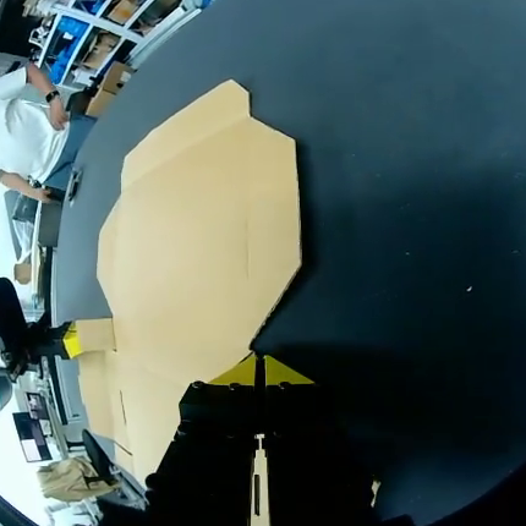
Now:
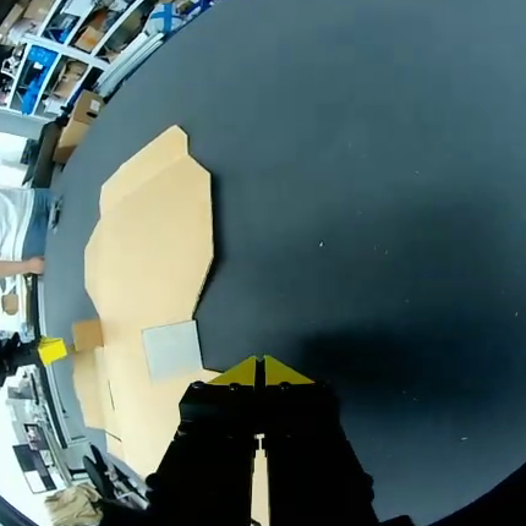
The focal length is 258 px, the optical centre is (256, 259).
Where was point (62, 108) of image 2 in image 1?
[92, 78]
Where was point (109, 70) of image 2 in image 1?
[142, 43]
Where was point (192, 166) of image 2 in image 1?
[258, 130]
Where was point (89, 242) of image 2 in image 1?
[106, 223]
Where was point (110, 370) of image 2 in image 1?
[123, 378]
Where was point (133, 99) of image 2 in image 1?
[171, 59]
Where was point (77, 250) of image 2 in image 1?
[93, 229]
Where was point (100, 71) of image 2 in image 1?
[133, 44]
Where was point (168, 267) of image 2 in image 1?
[213, 270]
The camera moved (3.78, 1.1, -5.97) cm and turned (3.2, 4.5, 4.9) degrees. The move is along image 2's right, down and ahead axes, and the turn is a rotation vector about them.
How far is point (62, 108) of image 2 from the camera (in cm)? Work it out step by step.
Same point in image 1: (92, 78)
Lens distortion: too large to triangulate
Estimated depth ~ 136.4 cm
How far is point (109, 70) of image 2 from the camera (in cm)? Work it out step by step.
Same point in image 1: (142, 43)
Lens distortion: too large to triangulate
Estimated depth ~ 169.5 cm
